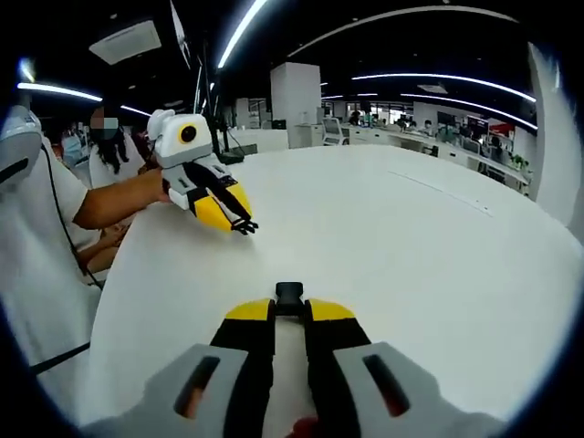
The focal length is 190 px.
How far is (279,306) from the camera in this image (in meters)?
0.122

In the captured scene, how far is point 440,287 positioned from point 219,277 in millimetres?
205

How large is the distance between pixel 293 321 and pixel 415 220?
23.7cm

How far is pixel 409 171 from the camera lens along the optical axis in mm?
470

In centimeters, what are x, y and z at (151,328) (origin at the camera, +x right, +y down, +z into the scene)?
(-10.5, 8.1, 10.2)

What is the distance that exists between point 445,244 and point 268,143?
219.6 cm

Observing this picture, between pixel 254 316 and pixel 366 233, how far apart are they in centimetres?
17.5

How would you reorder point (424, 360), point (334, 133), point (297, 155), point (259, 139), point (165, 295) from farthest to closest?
1. point (334, 133)
2. point (259, 139)
3. point (297, 155)
4. point (165, 295)
5. point (424, 360)

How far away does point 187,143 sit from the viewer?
8.24 inches

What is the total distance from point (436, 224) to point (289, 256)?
9.10 inches

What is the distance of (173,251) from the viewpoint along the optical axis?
0.190 m

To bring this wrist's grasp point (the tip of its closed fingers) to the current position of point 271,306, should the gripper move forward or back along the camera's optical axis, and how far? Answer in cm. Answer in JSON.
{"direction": "back", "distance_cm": 2.2}

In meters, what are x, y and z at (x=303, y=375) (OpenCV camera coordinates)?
(0.007, 0.089, 0.086)

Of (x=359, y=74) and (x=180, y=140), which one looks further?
(x=359, y=74)

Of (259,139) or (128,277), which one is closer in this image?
(128,277)

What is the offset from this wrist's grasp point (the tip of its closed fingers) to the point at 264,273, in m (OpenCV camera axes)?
(-0.035, -0.009, 0.038)

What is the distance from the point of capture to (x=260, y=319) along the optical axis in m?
0.089

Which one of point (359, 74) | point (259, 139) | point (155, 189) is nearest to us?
point (155, 189)

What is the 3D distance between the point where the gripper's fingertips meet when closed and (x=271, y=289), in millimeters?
34

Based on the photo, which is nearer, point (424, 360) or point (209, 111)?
point (424, 360)

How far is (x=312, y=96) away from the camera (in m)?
4.232

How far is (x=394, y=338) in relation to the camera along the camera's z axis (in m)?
0.101

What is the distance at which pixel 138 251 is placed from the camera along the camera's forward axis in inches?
7.23

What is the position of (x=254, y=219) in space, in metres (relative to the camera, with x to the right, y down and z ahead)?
(-0.049, -0.002, 0.255)

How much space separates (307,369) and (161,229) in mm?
252

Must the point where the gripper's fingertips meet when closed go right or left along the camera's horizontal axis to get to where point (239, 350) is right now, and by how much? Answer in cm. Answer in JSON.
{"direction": "left", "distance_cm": 3.1}

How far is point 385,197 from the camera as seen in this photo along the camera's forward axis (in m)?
0.330
